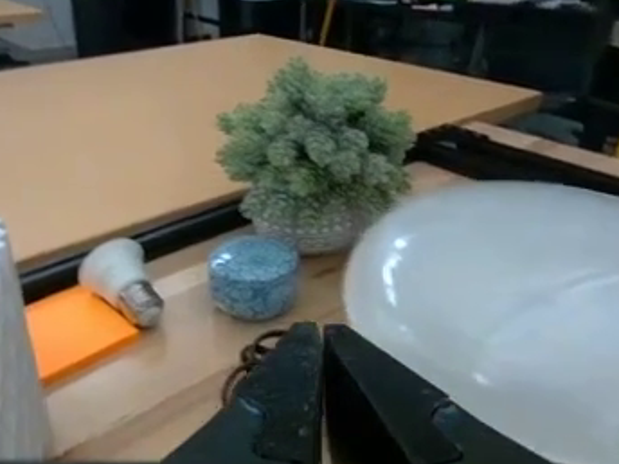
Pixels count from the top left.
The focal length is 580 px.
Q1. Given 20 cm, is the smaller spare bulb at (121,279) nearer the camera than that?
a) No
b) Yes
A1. a

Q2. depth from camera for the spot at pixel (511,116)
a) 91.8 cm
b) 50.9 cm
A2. a

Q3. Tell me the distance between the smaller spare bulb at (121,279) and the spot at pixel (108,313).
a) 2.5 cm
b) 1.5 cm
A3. a

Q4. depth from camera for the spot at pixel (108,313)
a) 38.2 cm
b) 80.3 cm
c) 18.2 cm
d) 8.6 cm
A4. a

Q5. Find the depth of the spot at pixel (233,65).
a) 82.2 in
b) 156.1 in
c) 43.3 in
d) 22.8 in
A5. c

